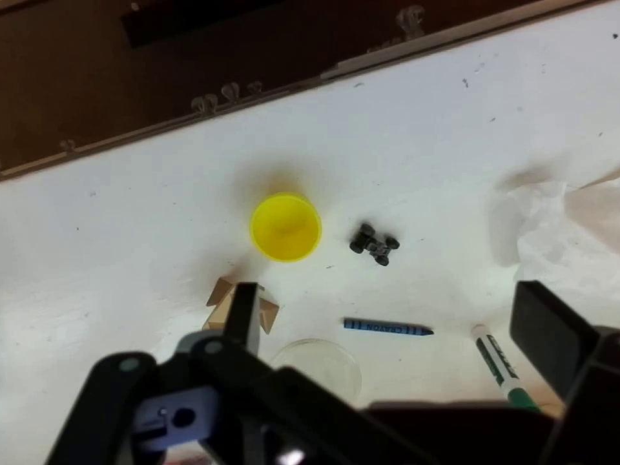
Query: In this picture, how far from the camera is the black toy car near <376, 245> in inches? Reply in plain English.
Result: Measured from the camera, the black toy car near <376, 245> is 16.2 inches away.
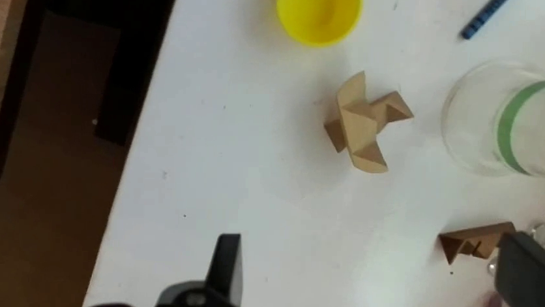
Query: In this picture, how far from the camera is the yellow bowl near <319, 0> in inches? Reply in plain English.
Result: Measured from the camera, the yellow bowl near <319, 0> is 14.1 inches away.
